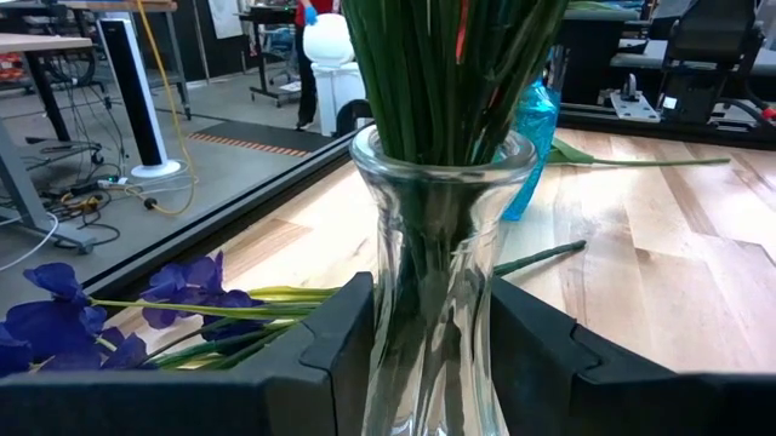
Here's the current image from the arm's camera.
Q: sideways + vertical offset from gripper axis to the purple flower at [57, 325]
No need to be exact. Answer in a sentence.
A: To point right at the purple flower at [57, 325], I need to shift 12 centimetres to the left and 2 centimetres down.
